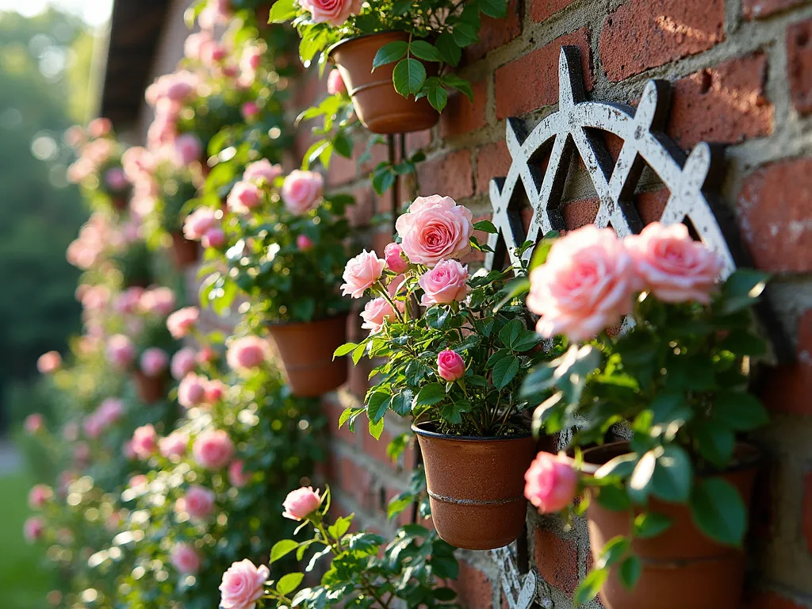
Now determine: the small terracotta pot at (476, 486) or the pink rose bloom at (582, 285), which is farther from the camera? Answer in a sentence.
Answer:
Of the two, the small terracotta pot at (476, 486) and the pink rose bloom at (582, 285), the farther is the small terracotta pot.
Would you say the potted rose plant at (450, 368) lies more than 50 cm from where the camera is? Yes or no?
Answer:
Yes
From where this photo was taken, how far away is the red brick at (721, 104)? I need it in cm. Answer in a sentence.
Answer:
The red brick at (721, 104) is at a depth of 96.2 cm.
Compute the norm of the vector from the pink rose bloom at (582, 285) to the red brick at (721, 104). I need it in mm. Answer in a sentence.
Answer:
A string stretched from the pink rose bloom at (582, 285) to the red brick at (721, 104) would measure 230 mm.
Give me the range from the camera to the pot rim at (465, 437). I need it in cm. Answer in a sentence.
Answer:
The estimated depth of the pot rim at (465, 437) from the camera is 112.8 cm.
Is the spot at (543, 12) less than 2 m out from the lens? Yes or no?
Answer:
Yes
